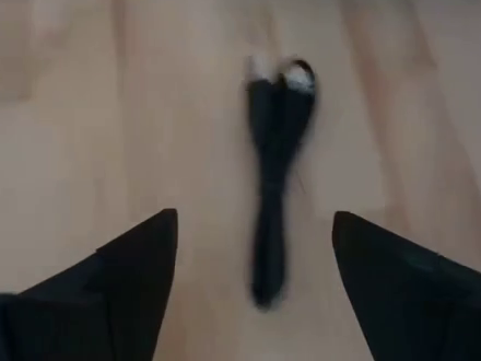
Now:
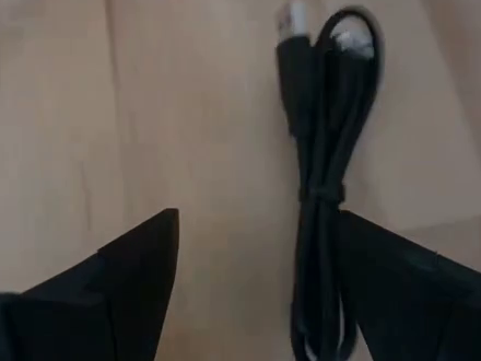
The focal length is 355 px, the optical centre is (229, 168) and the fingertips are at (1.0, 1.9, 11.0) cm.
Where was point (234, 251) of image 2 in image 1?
[207, 231]
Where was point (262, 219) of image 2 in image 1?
[227, 206]
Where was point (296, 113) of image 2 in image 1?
[257, 130]
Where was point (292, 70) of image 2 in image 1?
[256, 102]
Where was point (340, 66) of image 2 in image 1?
[287, 100]
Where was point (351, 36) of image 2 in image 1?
[298, 79]
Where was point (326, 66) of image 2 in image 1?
[278, 100]
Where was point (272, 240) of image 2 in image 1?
[234, 223]
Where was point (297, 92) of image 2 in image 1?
[259, 117]
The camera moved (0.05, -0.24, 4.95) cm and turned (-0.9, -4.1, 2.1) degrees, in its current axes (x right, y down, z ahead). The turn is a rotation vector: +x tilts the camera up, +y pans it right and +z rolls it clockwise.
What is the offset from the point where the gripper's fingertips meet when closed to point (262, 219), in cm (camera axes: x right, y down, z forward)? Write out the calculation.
Match in image 1: (227, 206)
Lens distortion: small
Without the rotation = (227, 206) rotated by (0.9, 4.1, -2.1) degrees = (254, 200)
Shift in y = 200 - 219 = -19 px
Pixels from centre = 200 - 168 = 32 px
Depth = (focal length * move down - pixels from centre * move ahead) / shift = (355 * (-0.24) - 32 * 4.95) / (-19) = (-85.2 - 158.4) / (-19) = -243.6 / (-19) = 12.8 cm
Right of the camera = (x - centre x) * depth / focal length = (262 - 229) * 12.8 / 355 = 1.2 cm
Down from the camera = (y - centre y) * depth / focal length = (219 - 168) * 12.8 / 355 = 1.8 cm
Offset = (right, down, depth) - fingertips = (1.2, 1.8, 12.8) - (1.0, 1.9, 11.0) = (0.2, -0.1, 1.8) cm
If I closed now, would that point be between the fingertips? no
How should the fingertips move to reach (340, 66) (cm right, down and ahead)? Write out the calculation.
Match in image 1: (287, 100)
Lens distortion: small
Without the rotation = (287, 100) rotated by (0.9, 4.1, -2.1) degrees = (311, 91)
Shift in x = 311 - 340 = -29 px
Pixels from centre = 311 - 229 = 82 px
Depth = (focal length * move right - pixels from centre * move ahead) / shift = (355 * 0.05 - 82 * 4.95) / (-29) = (17.75 - 405.9) / (-29) = -388.15 / (-29) = 13.4 cm
Right of the camera = (x - centre x) * depth / focal length = (340 - 229) * 13.4 / 355 = 4.2 cm
Down from the camera = (y - centre y) * depth / focal length = (66 - 168) * 13.4 / 355 = -3.9 cm
Offset = (right, down, depth) - fingertips = (4.2, -3.9, 13.4) - (1.0, 1.9, 11.0) = (3.2, -5.8, 2.4) cm
If I closed now, would that point be between the fingertips? no
